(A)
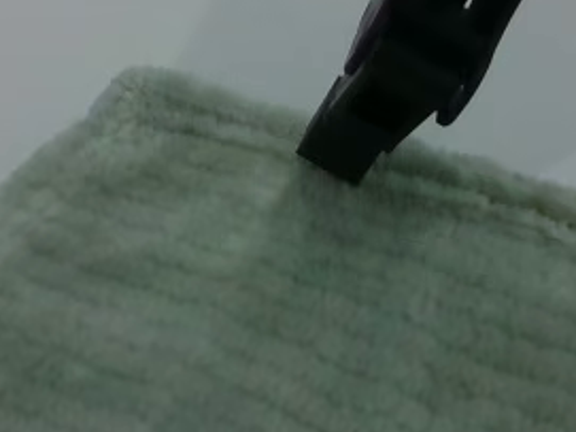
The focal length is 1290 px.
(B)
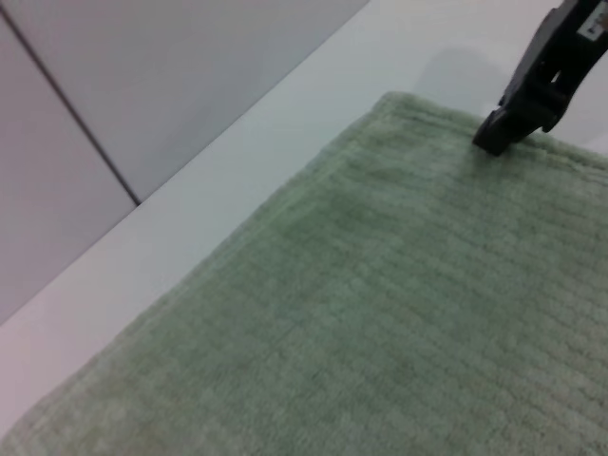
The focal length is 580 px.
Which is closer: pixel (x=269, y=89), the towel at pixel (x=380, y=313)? The towel at pixel (x=380, y=313) is the nearer one.
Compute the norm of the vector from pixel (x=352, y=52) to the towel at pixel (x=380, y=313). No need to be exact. Around 261 mm.
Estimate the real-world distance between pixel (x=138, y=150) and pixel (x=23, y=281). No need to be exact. It comes to 118 mm.
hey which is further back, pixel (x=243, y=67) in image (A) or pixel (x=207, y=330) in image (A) Pixel (x=243, y=67) in image (A) sits farther back.
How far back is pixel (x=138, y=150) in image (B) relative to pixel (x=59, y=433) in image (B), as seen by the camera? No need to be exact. 101 mm behind.
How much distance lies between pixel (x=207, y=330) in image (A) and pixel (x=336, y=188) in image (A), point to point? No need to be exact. It's about 56 mm.
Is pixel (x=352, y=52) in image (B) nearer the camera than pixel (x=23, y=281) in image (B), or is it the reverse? Pixel (x=23, y=281) in image (B).
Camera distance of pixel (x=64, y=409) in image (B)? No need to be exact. Estimated at 324 mm.
